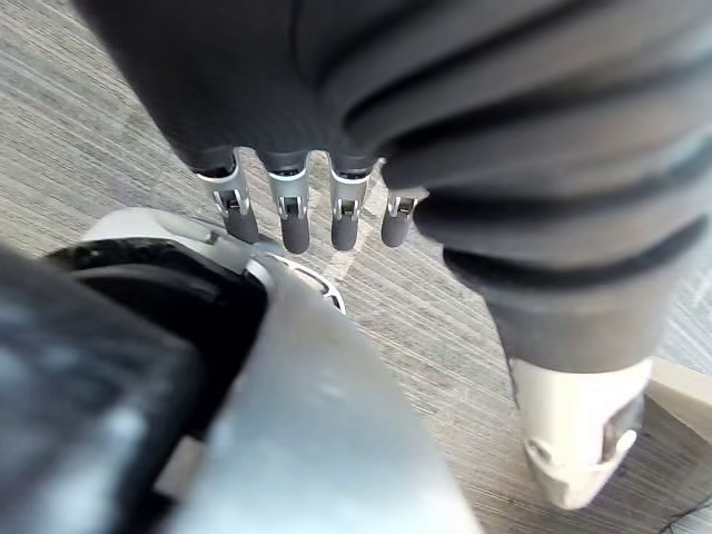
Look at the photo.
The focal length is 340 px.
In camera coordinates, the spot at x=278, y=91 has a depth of seven centimetres.
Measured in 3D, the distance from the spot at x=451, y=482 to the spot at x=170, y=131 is twelve centimetres.
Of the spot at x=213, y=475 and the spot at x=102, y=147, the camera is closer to the spot at x=213, y=475.
